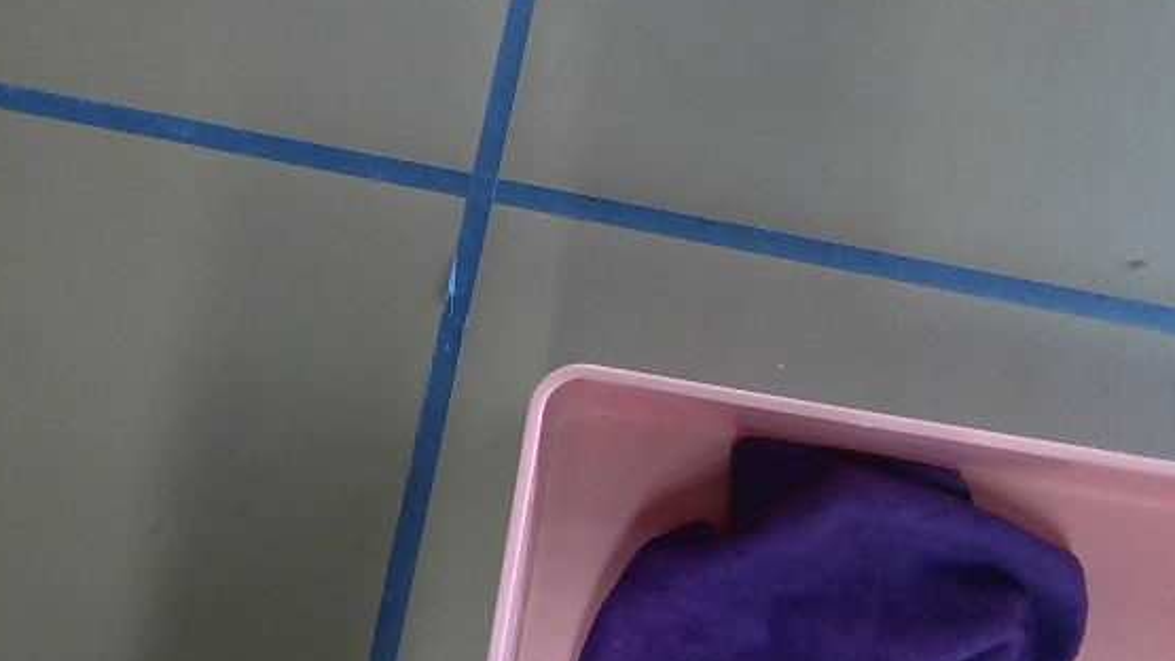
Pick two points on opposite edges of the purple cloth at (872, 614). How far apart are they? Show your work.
True span ≈ 17.8 cm
Opposite edges: (598, 614), (1085, 614)
Span in pixels = 1085 - 598 = 487 px
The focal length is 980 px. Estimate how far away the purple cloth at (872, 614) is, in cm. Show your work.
Distance from the camera = focal length · true span / span in pixels = 980 · 17.8 / 487 = 35.8 cm
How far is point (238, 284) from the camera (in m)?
0.386
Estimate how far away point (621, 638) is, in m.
0.344
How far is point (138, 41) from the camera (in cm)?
39.8
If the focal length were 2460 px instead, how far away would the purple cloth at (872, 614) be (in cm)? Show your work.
Distance from the camera = focal length · true span / span in pixels = 2460 · 17.8 / 487 = 89.9 cm
